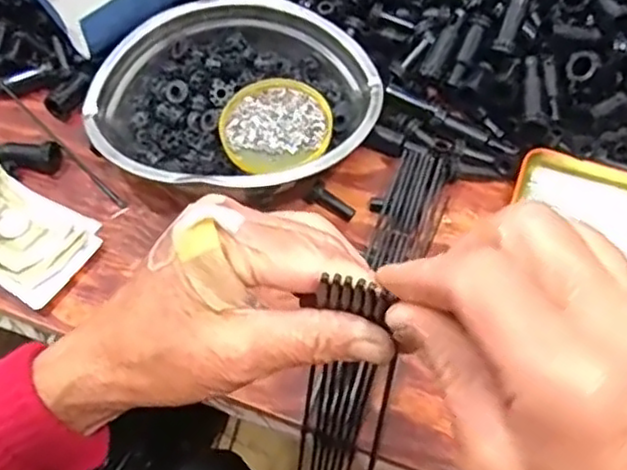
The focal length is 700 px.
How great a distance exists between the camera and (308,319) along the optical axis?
10.89 inches

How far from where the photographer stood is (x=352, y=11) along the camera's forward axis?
0.611 meters

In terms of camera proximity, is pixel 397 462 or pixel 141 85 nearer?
pixel 397 462

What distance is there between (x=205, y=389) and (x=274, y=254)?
60 millimetres

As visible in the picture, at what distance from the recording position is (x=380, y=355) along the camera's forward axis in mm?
279

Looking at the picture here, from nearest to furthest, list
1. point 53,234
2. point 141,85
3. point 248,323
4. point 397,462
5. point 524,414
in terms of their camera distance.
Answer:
point 524,414 < point 248,323 < point 397,462 < point 53,234 < point 141,85

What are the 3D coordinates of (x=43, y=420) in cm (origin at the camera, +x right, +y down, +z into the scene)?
(-11.0, 7.5, 27.8)

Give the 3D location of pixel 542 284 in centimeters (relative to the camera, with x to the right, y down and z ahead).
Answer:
(6.9, 1.5, 22.0)

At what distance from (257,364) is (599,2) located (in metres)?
0.477

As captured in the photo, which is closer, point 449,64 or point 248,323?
point 248,323

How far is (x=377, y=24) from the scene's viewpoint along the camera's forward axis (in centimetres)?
61.1

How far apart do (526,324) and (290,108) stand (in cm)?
37.1

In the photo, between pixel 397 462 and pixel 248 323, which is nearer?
pixel 248 323

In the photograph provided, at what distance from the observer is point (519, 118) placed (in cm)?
55.5

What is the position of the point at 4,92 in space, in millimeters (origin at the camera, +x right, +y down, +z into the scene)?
(-276, -127, 602)

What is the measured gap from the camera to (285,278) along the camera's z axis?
270 mm

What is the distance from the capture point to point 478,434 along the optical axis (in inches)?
8.96

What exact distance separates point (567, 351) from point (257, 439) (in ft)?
3.589

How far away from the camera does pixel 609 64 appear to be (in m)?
0.570

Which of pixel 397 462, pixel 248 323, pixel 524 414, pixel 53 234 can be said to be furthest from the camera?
pixel 53 234

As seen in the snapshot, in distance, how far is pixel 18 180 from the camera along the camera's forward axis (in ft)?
1.802

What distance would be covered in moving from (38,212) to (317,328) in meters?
0.336

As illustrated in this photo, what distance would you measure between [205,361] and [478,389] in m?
0.100
